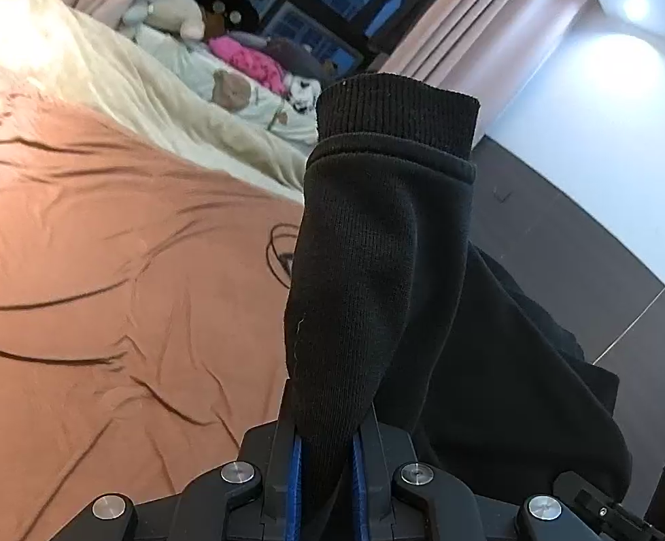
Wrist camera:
Q: From this vantage point, how far off is the cream blanket near x=103, y=62 (inches)? Number only.
A: 36.4
Q: distance from camera to the black knit garment near x=374, y=260 (inches)? Number only.
A: 3.9
Q: what is distance of the brown bedspread near x=0, y=287 to the camera
(Unit: inches) Number only.
A: 16.4
Q: How far into the scene is the point at x=13, y=307, counting from the camera (inches)? Number only.
A: 16.2
